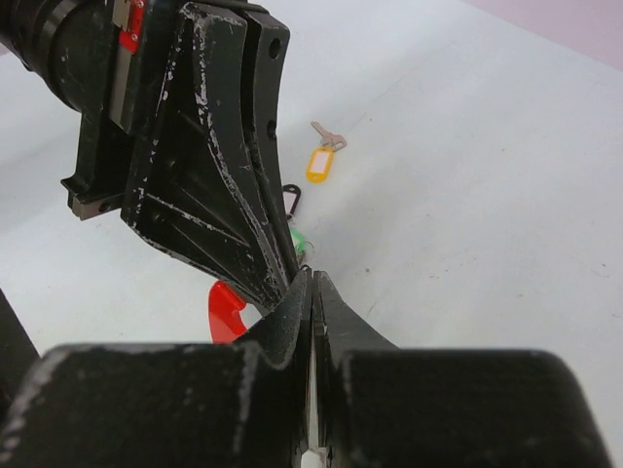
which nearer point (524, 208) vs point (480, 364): Point (480, 364)
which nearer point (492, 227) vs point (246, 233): Point (246, 233)
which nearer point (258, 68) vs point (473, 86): Point (258, 68)
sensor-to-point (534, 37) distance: 53cm
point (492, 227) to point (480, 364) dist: 37cm
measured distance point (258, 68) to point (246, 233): 6cm
